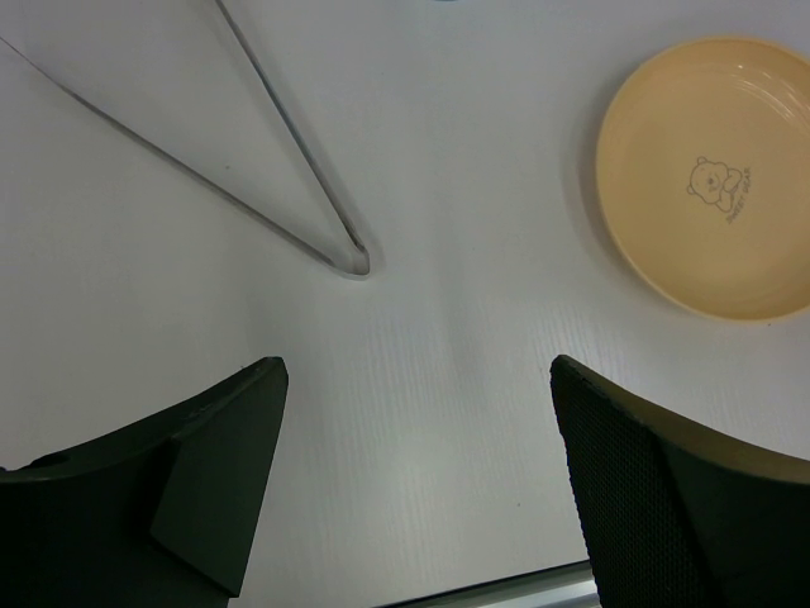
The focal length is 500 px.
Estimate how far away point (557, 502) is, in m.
0.33
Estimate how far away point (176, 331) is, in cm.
32.0
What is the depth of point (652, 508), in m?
0.09
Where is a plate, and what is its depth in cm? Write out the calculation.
Position in the image: (658, 190)
Edge pixels: (703, 38), (703, 313)
Span in pixels = 313 − 38 = 275 px
True span ≈ 19.0 cm
Distance from the camera = focal length × true span ÷ span in pixels = 500 × 19.0 ÷ 275 = 34.5 cm
